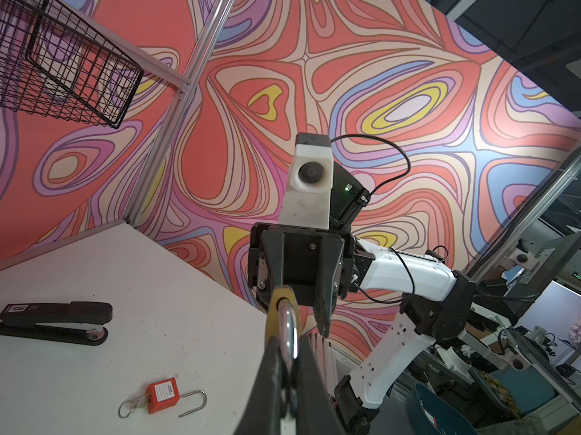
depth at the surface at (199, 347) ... 0.567 m
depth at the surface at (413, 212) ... 0.752 m
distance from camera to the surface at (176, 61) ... 0.640 m
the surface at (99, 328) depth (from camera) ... 0.453 m
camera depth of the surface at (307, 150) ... 0.193 m
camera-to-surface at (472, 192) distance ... 0.729 m
